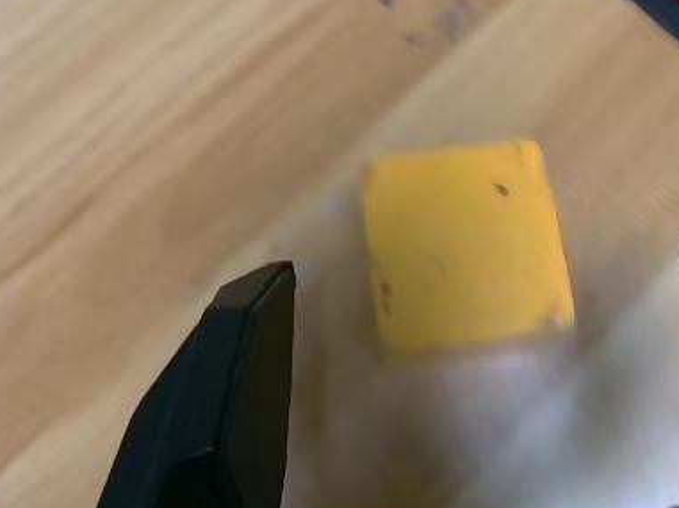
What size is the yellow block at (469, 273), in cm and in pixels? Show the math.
Physical size ≈ 3.9 cm
Edge pixels: (453, 149), (479, 341)
Apparent size = sqrt((479 - 453)^2 + (341 - 149)^2) = 194 px
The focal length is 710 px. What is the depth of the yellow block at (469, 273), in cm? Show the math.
Depth = focal length * physical size / apparent size = 710 * 3.9 / 194 = 14.3 cm
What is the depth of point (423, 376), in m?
0.16
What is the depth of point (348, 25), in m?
0.19
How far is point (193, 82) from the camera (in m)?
0.18
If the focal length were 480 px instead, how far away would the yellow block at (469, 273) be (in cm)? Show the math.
Depth = focal length * physical size / apparent size = 480 * 3.9 / 194 = 9.6 cm
